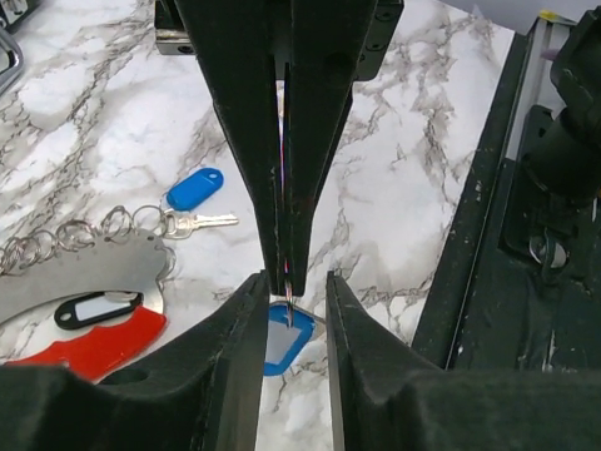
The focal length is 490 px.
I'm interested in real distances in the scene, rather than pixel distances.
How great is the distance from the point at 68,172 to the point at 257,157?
0.269m

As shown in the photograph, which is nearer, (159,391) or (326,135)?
(159,391)

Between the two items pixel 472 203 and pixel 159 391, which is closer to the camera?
pixel 159 391

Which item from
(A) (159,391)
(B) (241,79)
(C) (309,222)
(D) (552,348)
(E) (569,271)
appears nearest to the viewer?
(A) (159,391)

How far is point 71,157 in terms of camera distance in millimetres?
363

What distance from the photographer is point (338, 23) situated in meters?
0.109

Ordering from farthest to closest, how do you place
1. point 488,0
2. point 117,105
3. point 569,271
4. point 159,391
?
point 488,0
point 117,105
point 569,271
point 159,391

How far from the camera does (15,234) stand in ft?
1.044

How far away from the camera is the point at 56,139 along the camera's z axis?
1.214 ft

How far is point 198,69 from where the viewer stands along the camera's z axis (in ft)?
1.458

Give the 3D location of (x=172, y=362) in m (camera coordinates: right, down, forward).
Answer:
(-0.021, 0.023, 0.083)

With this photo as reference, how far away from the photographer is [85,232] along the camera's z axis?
0.327m

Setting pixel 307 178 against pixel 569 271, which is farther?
pixel 569 271

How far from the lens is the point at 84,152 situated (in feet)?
1.207

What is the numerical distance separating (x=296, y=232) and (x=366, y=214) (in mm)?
232

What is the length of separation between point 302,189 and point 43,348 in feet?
0.710

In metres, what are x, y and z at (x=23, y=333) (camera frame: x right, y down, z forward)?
(-0.158, 0.062, 0.282)

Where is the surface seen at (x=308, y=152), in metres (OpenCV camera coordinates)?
(0.002, -0.020, 0.133)

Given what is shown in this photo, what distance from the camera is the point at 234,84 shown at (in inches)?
4.76

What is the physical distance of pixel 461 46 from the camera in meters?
0.544

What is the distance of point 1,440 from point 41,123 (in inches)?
15.75

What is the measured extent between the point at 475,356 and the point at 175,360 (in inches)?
11.11

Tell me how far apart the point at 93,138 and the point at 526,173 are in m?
0.359
